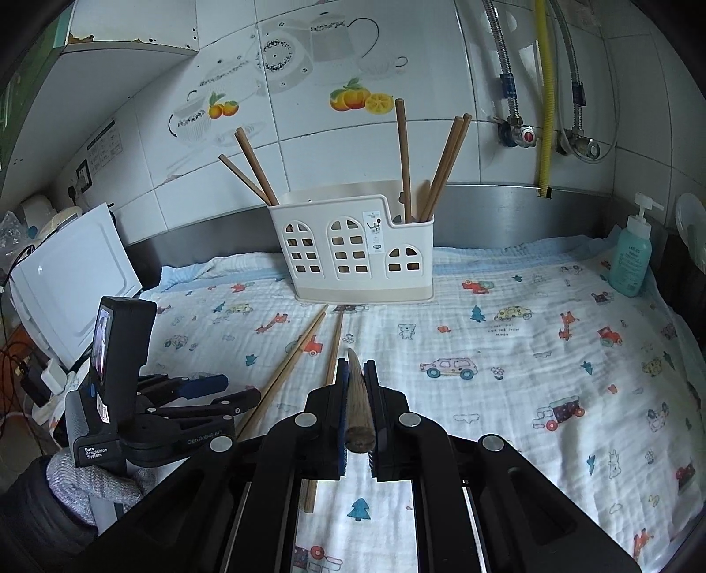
(1) depth of the cream utensil holder at <353, 251>
[a] 12.3 inches
[b] 7.6 inches
Solution: a
(2) What distance separates the cream utensil holder at <353, 251> from the point at <321, 304>?
[a] 2.2 inches
[b] 3.7 inches
Solution: b
(3) Give me the range from the camera to the point at <133, 360>.
[a] 8.6 inches
[b] 2.7 inches
[c] 4.8 inches
[d] 1.5 inches
Solution: c
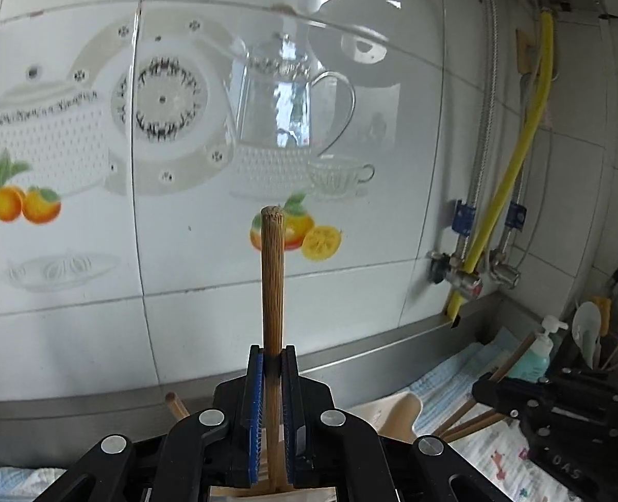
(4) depth of the point at <317, 232>
[a] 48.9 inches
[b] 19.6 inches
[c] 12.4 inches
[d] 30.9 inches
Solution: c
(5) What distance separates the point at <317, 232> from the point at <62, 388>?
[a] 3.5 inches
[b] 12.3 inches
[c] 6.5 inches
Solution: b
(6) Give me the range from the camera to the point at <183, 323>.
[a] 3.1 inches
[b] 10.9 inches
[c] 5.8 inches
Solution: b
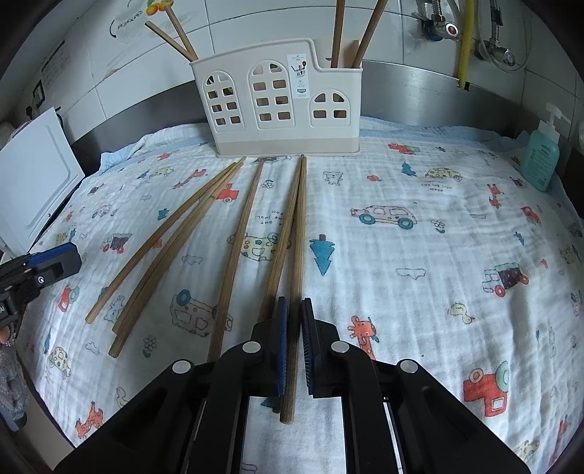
(7) depth of the point at <426, 85>
[a] 14.8 inches
[b] 7.0 inches
[c] 21.6 inches
[d] 10.2 inches
Solution: d
(8) What distance separates the cream utensil holder at <277, 109> from the printed cloth at <419, 263>?
[a] 37.4 inches
[b] 3.8 inches
[c] 17.5 inches
[d] 8.2 inches
Solution: d
(9) Give me the range from the camera to the cream utensil holder at <277, 109>.
[a] 18.6 inches
[b] 5.6 inches
[c] 8.4 inches
[d] 12.5 inches
Solution: c
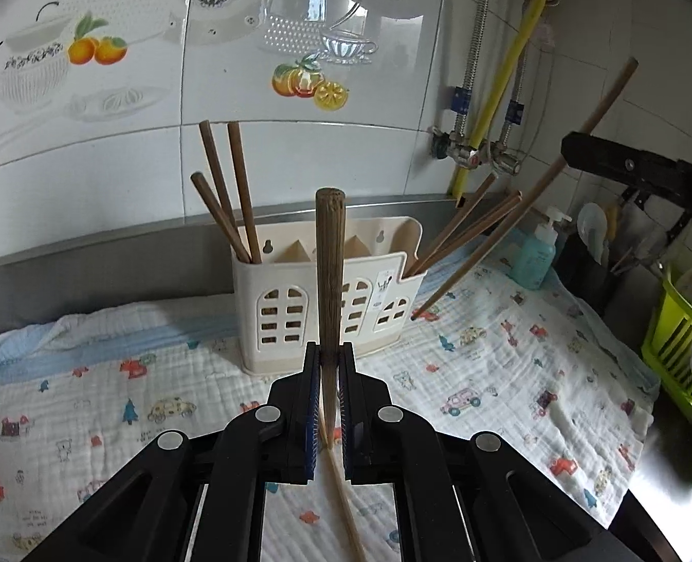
(10) depth of the chopstick at <330, 267>
[a] 6.4 inches
[b] 3.8 inches
Solution: b
(11) What distance separates the cloth at <132, 402> from the holder at <275, 299>?
[a] 3.7 inches
[b] 7.4 inches
Solution: b
(12) Give me the range from the camera to the cloth at <132, 402>.
[a] 40.2 inches
[b] 19.7 inches
[c] 81.9 inches
[d] 9.7 inches
Solution: d
